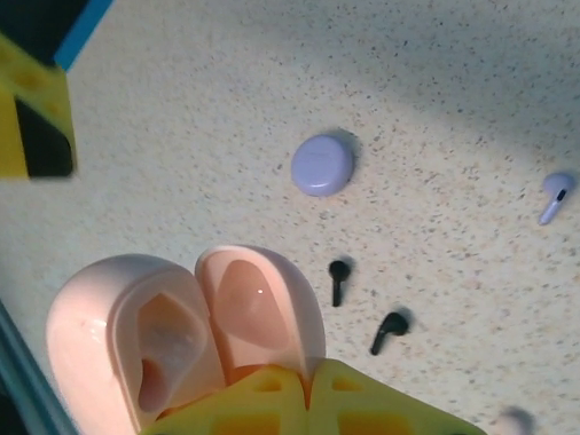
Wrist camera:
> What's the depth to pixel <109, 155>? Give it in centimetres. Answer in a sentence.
From where the picture was taken, pixel <109, 155> is about 50.2 centimeters away.
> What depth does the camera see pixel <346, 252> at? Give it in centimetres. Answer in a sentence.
The scene depth at pixel <346, 252> is 32.7 centimeters.
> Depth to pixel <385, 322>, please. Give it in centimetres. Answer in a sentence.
Pixel <385, 322> lies at roughly 28.6 centimeters from the camera.
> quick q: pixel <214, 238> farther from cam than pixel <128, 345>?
yes
